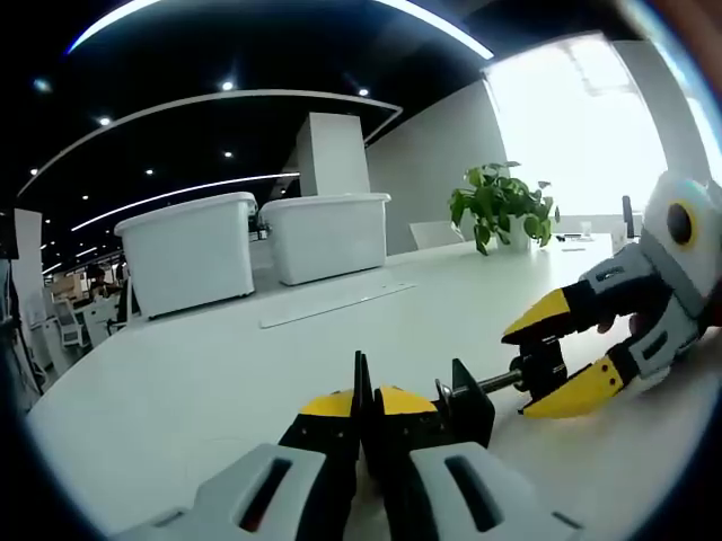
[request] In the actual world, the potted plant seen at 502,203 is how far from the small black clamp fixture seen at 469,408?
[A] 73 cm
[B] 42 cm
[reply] A
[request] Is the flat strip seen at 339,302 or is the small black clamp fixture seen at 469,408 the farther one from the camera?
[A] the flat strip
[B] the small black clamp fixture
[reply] A
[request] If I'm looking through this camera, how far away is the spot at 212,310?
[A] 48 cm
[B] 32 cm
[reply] A
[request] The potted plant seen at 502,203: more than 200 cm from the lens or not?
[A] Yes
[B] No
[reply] B
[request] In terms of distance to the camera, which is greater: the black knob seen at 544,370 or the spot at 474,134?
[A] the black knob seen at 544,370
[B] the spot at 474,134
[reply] B
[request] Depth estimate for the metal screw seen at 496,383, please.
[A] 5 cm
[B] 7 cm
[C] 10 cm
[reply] C
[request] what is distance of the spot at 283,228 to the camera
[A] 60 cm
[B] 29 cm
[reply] A
